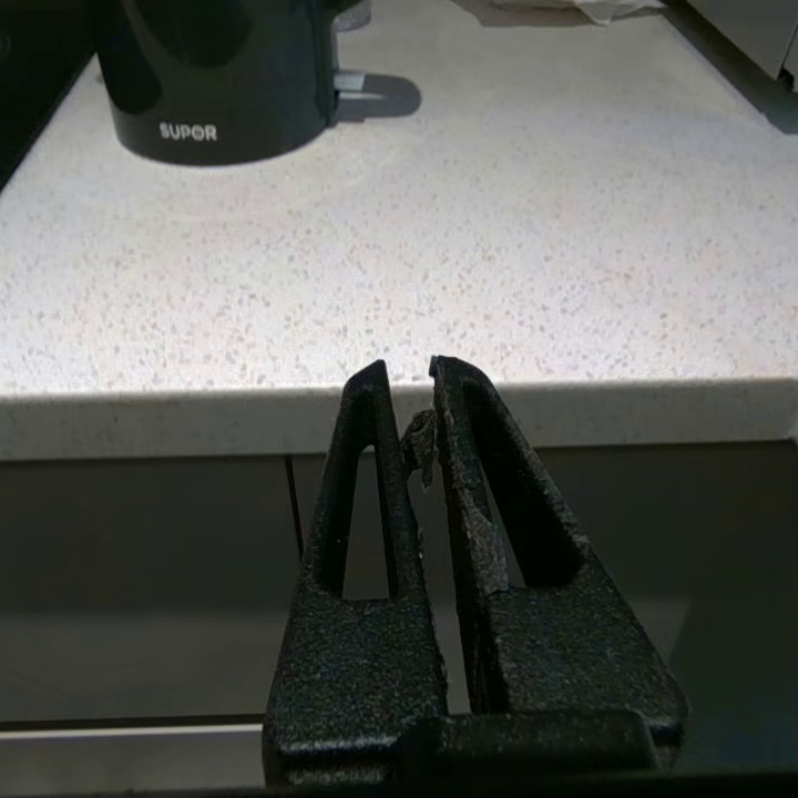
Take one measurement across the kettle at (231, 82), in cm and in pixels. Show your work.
True size ≈ 14.4 cm
Edges: (104, 82), (353, 82)
Size in pixels = 353 − 104 = 249 px
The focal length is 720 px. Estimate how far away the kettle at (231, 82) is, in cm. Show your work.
Distance from the camera = focal length × true size ÷ size in pixels = 720 × 14.4 ÷ 249 = 41.6 cm
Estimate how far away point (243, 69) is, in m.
0.382
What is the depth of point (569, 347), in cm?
30.0
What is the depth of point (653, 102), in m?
0.474
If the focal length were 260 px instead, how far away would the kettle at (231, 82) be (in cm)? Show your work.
Distance from the camera = focal length × true size ÷ size in pixels = 260 × 14.4 ÷ 249 = 15.0 cm
